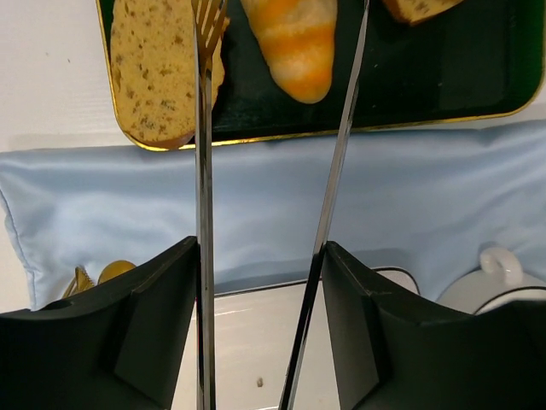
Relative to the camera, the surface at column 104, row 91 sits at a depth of 25.8cm.
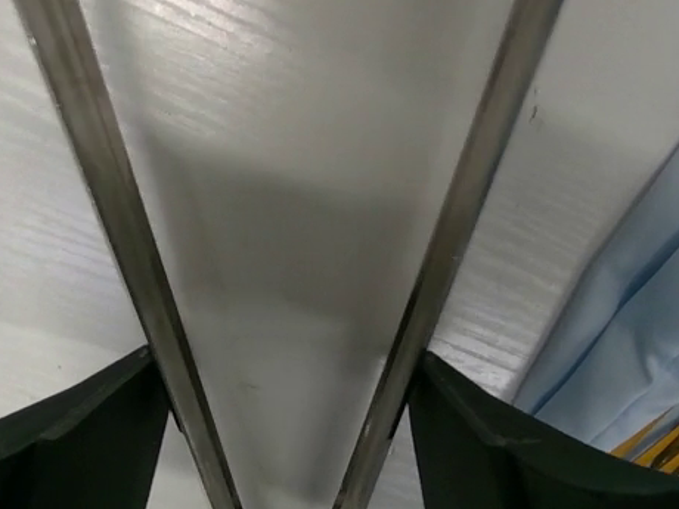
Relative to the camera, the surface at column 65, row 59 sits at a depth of 11.5cm.
